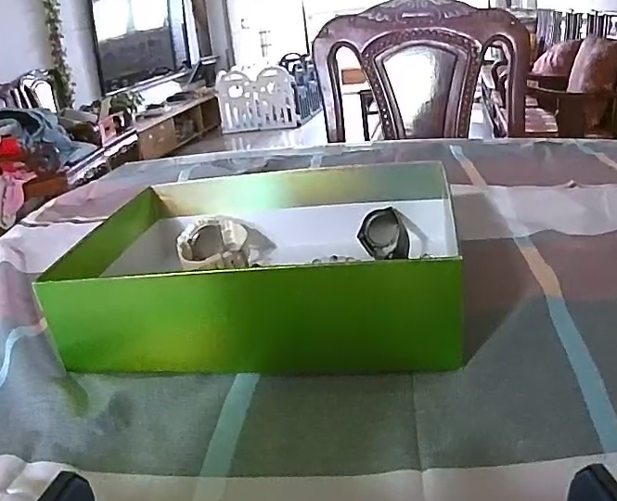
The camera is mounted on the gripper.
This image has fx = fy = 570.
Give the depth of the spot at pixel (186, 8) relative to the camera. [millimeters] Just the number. 5482
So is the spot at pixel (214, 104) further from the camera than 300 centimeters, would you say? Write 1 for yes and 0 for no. 1
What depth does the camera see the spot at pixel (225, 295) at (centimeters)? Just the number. 32.7
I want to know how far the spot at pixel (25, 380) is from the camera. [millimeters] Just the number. 368
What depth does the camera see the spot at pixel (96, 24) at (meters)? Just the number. 4.143
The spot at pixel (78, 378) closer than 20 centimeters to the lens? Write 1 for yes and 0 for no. 0
